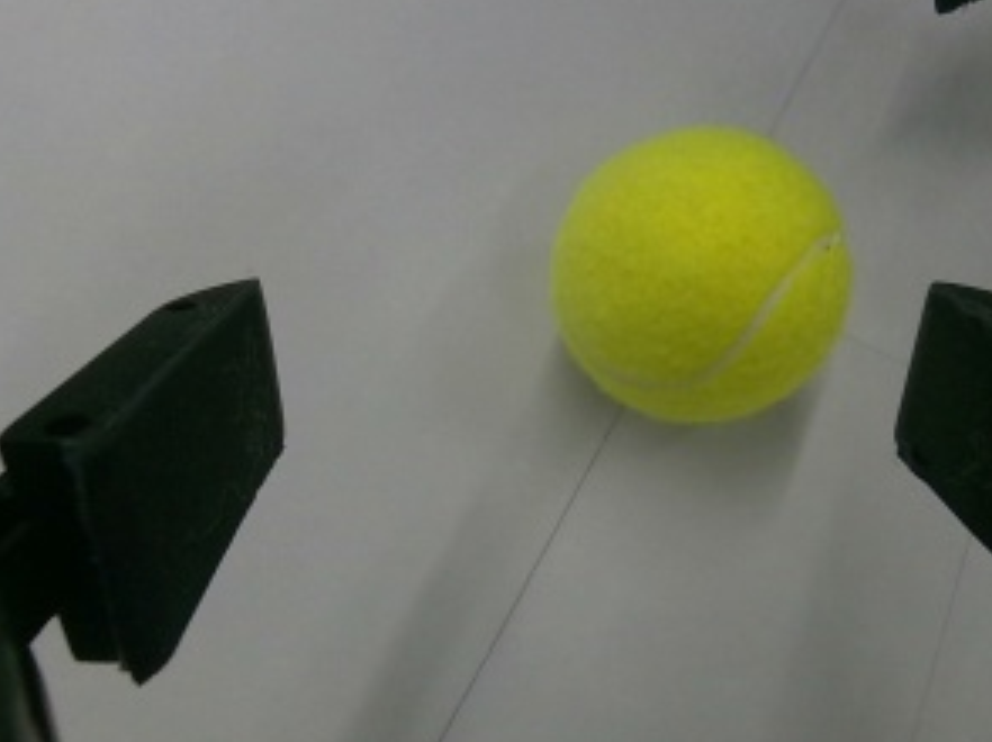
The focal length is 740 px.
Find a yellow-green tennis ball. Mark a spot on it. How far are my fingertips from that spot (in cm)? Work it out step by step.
Where the fingertips would meet: pixel (575, 349), depth: about 10.8 cm
Yellow-green tennis ball: pixel (700, 247), depth: about 14.0 cm
Ahead = object depth - fingertip depth = 14.0 - 10.8 = 3.2 cm
Right of the fingertips: about 2.5 cm
Down from the fingertips: about -2.1 cm
Distance = sqrt(ahead^2 + right^2 + down^2) = sqrt(3.2^2 + 2.5^2 + (-2.1)^2) = 4.6 cm
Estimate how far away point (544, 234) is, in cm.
21.3
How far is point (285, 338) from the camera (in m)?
0.192
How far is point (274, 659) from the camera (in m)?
0.160
